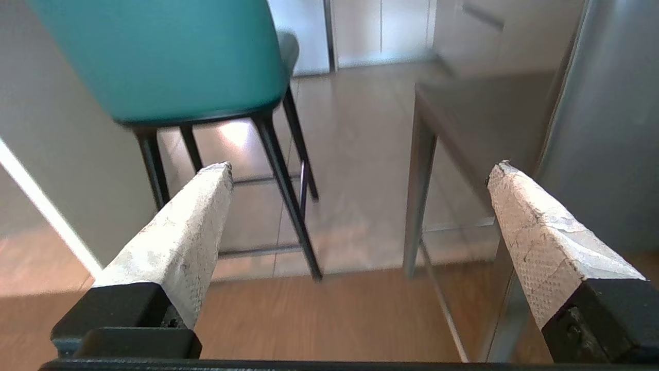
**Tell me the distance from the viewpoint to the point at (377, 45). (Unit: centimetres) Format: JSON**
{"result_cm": 236.6}

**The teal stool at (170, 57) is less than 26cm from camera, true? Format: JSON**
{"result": false}

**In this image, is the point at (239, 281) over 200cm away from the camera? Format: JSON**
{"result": false}

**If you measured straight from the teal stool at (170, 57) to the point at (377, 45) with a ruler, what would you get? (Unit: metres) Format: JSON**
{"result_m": 2.063}

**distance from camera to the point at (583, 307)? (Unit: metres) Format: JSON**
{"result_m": 0.075}

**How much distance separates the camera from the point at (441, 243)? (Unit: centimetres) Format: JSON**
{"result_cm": 106.0}

